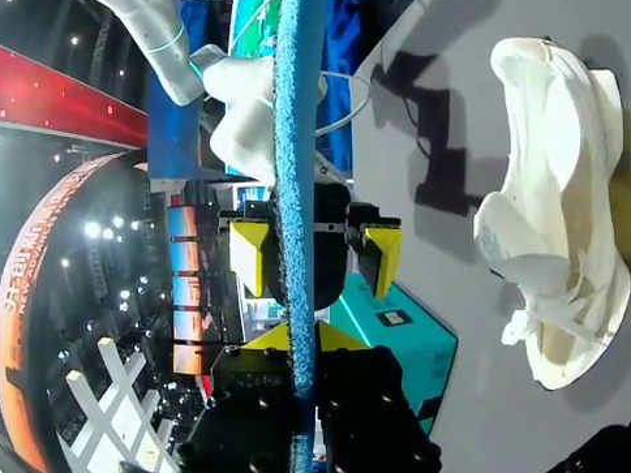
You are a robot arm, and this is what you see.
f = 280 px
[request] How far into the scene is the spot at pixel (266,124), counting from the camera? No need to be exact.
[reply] ~0.32 meters
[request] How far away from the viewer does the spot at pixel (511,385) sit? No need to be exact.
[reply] ~0.24 meters
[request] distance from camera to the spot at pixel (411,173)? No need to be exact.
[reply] ~0.52 meters
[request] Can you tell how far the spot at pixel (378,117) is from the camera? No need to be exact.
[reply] ~0.65 meters
